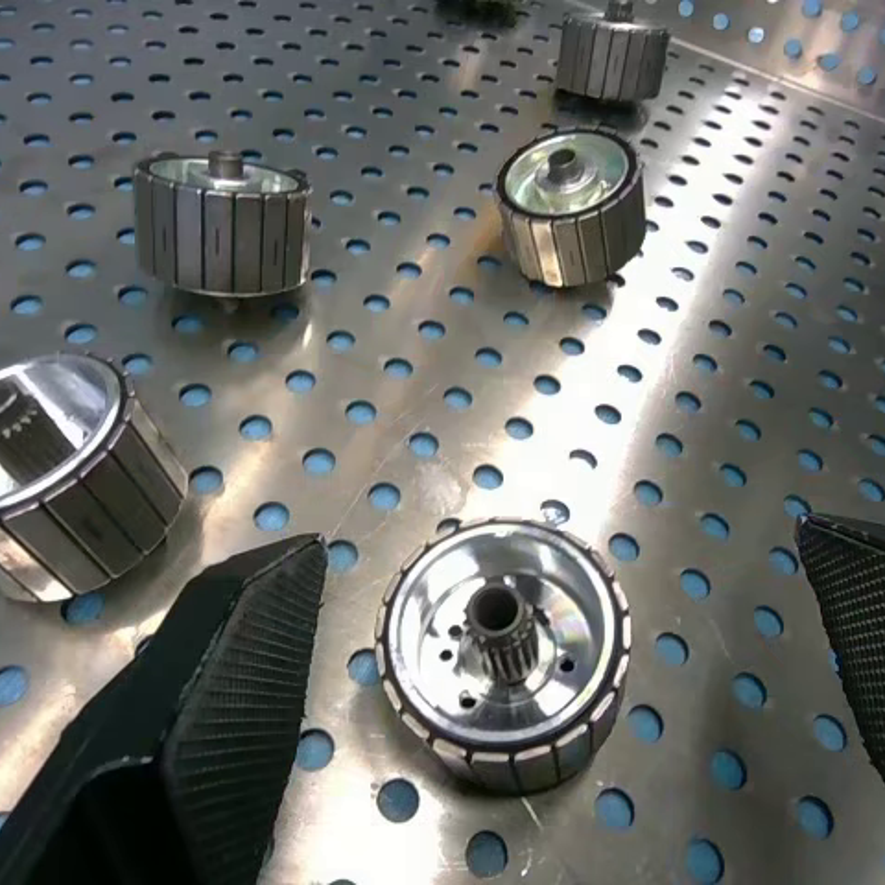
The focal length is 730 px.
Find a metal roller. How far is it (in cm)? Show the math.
Position in the image: (220, 216)
Opposite edges: (137, 224), (308, 224)
Apparent span = 308 - 137 = 171 px
Actual span ≈ 3.4 cm
Distance from the camera = focal length · actual span / apparent span = 730 · 3.4 / 171 = 14.5 cm
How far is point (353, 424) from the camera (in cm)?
15.0
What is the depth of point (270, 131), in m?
0.208
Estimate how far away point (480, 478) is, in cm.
14.7
